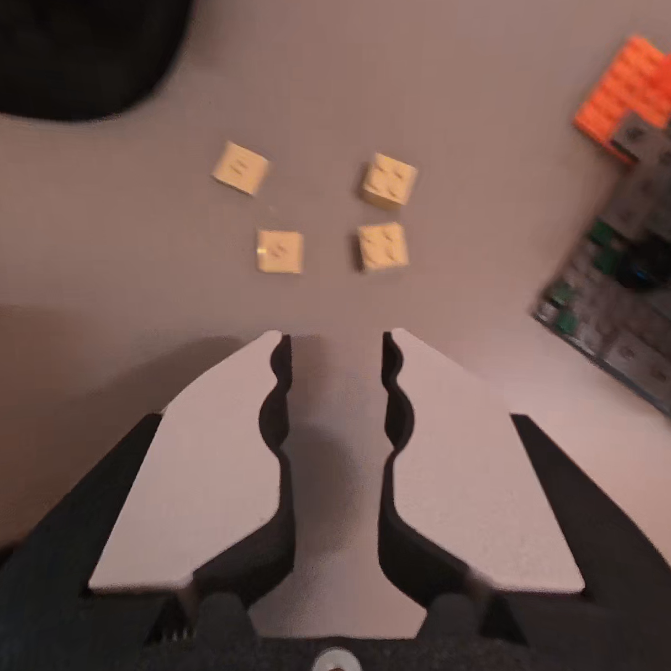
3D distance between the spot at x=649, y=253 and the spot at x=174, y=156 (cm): 19.3
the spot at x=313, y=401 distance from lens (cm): 17.9
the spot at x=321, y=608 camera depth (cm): 17.0
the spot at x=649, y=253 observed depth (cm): 17.5
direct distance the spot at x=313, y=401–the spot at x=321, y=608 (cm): 8.2
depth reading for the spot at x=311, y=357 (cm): 18.1
